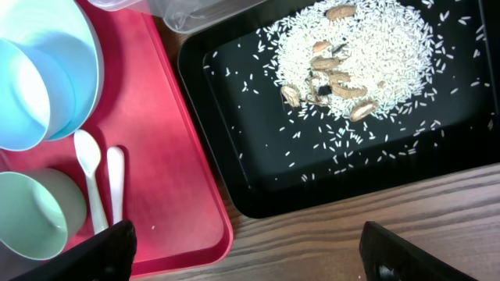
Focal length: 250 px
Question: Which way, and how far, should the hand shift sideways to be centered on the red tray at (139,121)?
Options: left: 12.6 cm | right: 12.6 cm
Answer: left: 12.6 cm

Question: Tell me the sideways offset of the cup at (37,93) relative to the end effector.
Options: left: 25.3 cm | right: 25.3 cm
Answer: left: 25.3 cm

Question: How far do the arm's fingertips sit from the black tray at (269,192)?
Options: 63.0 cm | 19.2 cm | 28.6 cm | 42.4 cm
Answer: 19.2 cm

Question: How far ahead, along the approach direction, is the cup at (37,93) from the gripper fingers?
Options: 11.8 cm | 42.0 cm | 6.2 cm | 22.2 cm
Answer: 22.2 cm

Question: How far in the gripper's pointing direction does the red tray at (139,121) lie beyond the fingertips?
Options: 38.4 cm | 20.1 cm
Answer: 20.1 cm

